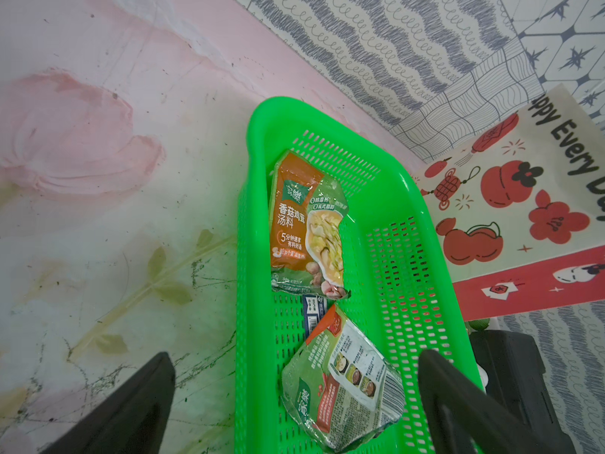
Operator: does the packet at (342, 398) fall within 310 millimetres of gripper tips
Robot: Yep.
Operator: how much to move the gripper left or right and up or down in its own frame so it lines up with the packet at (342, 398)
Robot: The in-plane displacement from the gripper axis to the packet at (342, 398) amounts to 46 millimetres right and 173 millimetres down.
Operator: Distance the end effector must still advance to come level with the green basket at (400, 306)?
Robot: Around 179 millimetres forward.
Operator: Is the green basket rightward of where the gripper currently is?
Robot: Yep.
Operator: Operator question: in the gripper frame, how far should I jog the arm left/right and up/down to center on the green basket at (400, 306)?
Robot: Move the gripper 132 millimetres right and 147 millimetres down.
